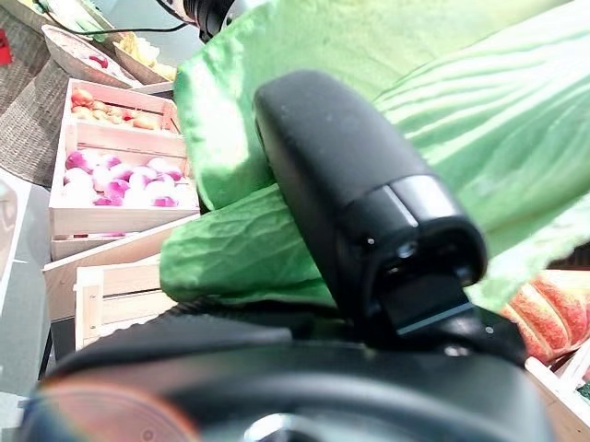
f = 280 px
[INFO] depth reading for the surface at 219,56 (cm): 11.9
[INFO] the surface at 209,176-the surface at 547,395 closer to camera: surface at 209,176
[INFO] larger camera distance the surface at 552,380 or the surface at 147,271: surface at 147,271
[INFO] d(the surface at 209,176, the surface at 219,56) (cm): 5.3
